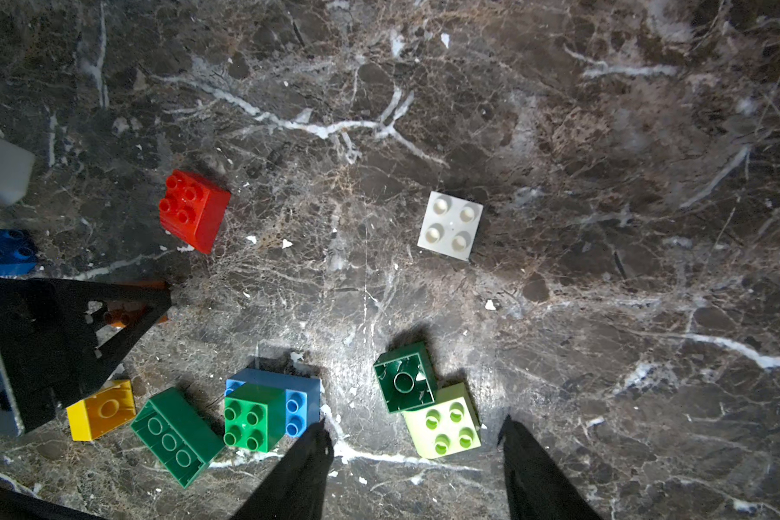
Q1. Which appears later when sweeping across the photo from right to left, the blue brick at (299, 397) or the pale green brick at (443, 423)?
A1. the blue brick

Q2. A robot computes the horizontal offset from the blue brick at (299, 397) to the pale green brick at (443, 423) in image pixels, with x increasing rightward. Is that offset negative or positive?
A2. positive

